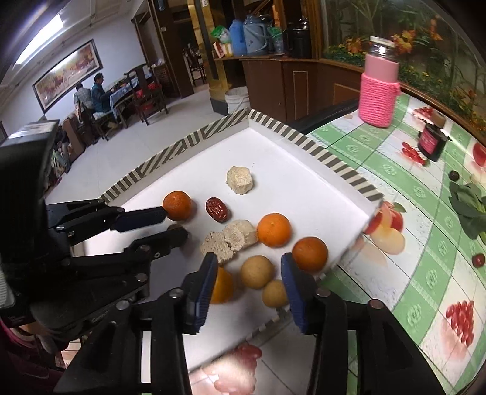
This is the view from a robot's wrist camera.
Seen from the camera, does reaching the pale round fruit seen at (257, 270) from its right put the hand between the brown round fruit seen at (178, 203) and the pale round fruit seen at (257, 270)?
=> no
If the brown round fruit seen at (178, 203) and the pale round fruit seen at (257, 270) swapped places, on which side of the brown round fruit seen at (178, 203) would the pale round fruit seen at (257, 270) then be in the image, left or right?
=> left
